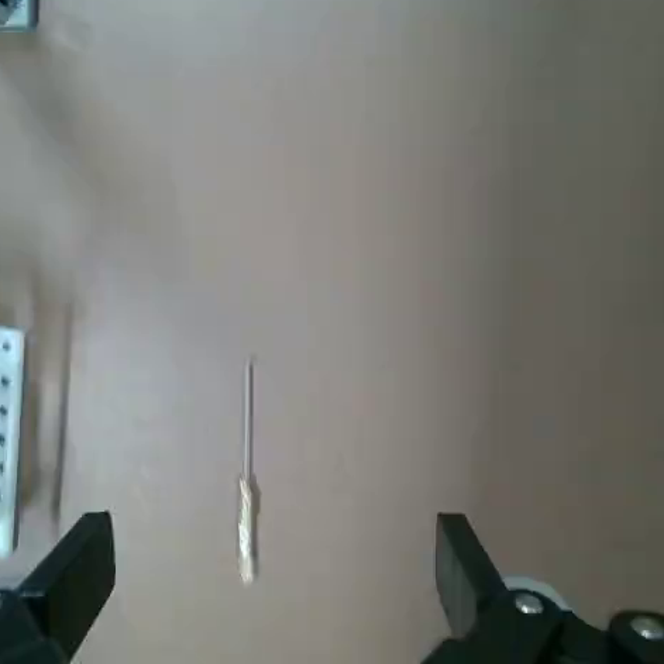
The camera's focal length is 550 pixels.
[request] How much space is there between your fingertips and the brush located at column 248, row 482?
[reply] 32.5 cm
